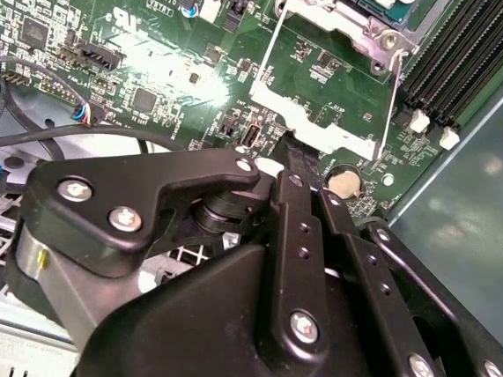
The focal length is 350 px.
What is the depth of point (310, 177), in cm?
13.6
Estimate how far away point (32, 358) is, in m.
0.171
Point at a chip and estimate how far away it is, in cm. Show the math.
Position in the image: (33, 36)
Endpoints: (30, 46), (38, 22)
Apparent size = sqrt((38 - 30)**2 + (46 - 22)**2) = 25 px
True size ~ 1.3 cm
Distance = focal length * true size / apparent size = 350 * 1.3 / 25 = 18.2 cm
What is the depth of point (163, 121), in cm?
19.4
